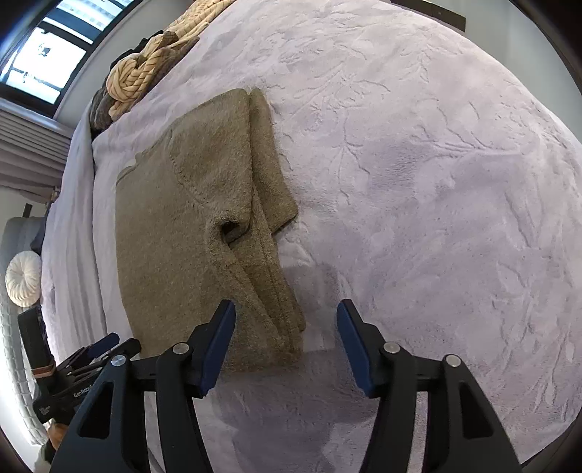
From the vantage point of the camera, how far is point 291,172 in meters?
0.163

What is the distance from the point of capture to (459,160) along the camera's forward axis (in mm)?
102

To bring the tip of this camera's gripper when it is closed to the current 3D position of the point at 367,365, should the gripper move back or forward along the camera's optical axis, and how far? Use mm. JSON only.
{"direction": "back", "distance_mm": 62}

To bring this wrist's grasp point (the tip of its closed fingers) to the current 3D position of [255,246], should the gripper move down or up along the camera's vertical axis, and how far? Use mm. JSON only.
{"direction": "up", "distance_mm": 37}

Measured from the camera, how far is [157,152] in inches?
8.85

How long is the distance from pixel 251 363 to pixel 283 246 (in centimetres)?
8.5

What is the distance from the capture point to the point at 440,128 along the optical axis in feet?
0.356

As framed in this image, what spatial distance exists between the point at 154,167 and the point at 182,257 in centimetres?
13.1

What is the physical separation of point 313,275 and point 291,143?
10.4 centimetres

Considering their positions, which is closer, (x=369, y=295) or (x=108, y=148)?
(x=369, y=295)

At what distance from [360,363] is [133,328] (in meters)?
0.247

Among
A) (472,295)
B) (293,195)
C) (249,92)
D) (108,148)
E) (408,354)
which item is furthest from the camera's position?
(108,148)

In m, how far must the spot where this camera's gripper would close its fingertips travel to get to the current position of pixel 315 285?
0.024

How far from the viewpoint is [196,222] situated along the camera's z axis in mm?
168

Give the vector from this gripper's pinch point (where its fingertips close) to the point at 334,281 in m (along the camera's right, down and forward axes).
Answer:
(0.028, -0.016, 0.006)

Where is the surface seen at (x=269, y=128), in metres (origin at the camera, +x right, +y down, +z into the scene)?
(-0.014, -0.102, 0.175)

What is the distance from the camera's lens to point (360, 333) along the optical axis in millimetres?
83

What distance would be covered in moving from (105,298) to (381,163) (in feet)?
1.363

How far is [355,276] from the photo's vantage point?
0.128 m

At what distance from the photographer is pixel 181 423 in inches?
1.62

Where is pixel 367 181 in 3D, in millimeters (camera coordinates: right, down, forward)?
(52, -42, 133)

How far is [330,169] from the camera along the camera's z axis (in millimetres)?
148

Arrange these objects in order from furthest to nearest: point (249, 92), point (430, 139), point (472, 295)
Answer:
point (249, 92) > point (430, 139) > point (472, 295)

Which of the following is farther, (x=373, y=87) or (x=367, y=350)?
(x=373, y=87)

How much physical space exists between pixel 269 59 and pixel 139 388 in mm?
302

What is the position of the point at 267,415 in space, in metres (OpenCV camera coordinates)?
(-0.014, 0.127, 0.135)

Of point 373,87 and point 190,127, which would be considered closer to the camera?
point 373,87
